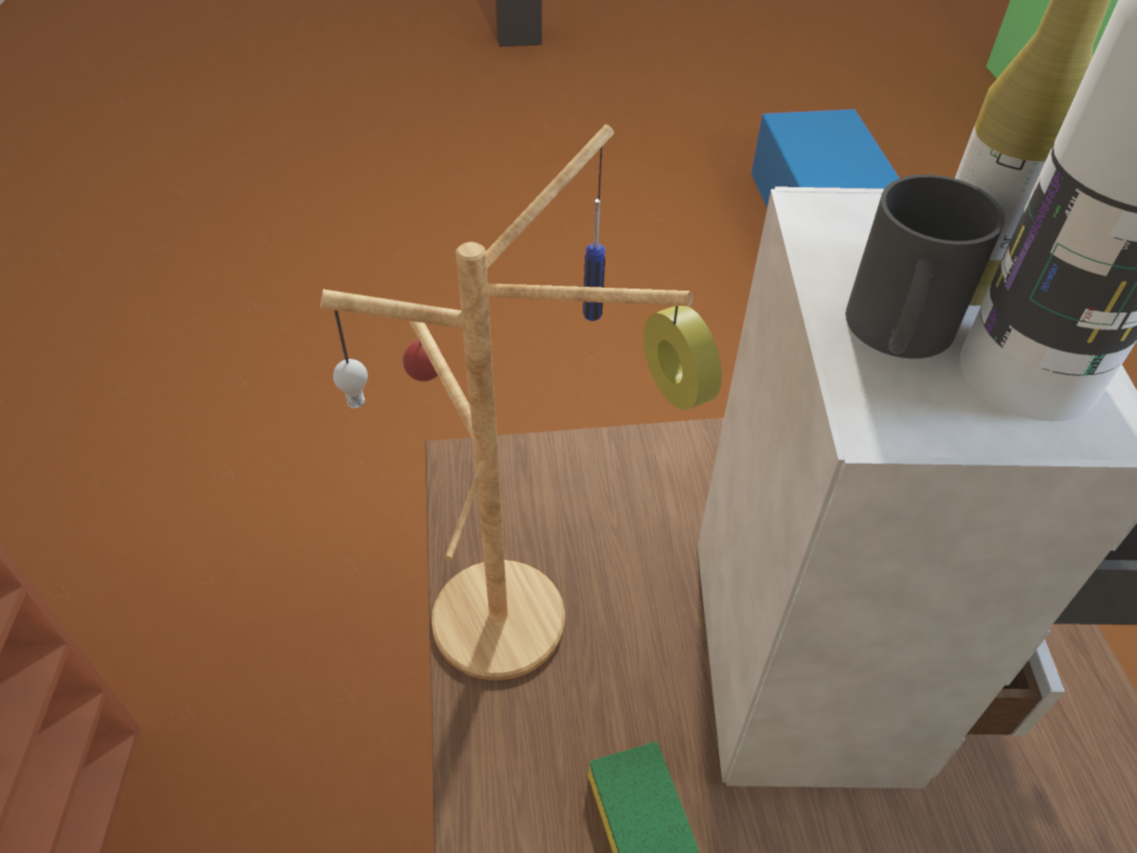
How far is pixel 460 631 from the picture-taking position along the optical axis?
3.328ft

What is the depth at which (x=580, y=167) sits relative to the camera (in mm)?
692

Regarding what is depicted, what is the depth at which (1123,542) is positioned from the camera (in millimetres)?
718

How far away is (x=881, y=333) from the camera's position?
23.90 inches

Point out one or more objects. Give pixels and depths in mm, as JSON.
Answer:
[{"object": "bulb", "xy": [351, 381], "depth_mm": 720}, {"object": "screwdriver", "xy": [594, 270], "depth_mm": 780}]

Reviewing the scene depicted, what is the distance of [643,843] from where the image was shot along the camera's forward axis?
847mm

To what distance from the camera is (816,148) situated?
9.042 ft

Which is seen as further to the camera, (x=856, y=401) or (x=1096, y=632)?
(x=1096, y=632)

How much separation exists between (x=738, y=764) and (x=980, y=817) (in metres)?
0.249

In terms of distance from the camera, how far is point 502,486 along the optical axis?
1.170m

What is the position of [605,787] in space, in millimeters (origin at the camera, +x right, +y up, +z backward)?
(36, -345, -881)

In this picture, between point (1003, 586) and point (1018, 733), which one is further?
point (1018, 733)

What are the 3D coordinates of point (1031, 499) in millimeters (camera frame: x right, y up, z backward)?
(289, -46, -575)

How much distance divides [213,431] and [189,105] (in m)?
1.637

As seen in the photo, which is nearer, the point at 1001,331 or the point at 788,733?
the point at 1001,331

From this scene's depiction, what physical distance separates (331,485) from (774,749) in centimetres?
149.6

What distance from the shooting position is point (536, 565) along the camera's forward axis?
3.580 ft

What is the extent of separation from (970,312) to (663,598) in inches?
20.88
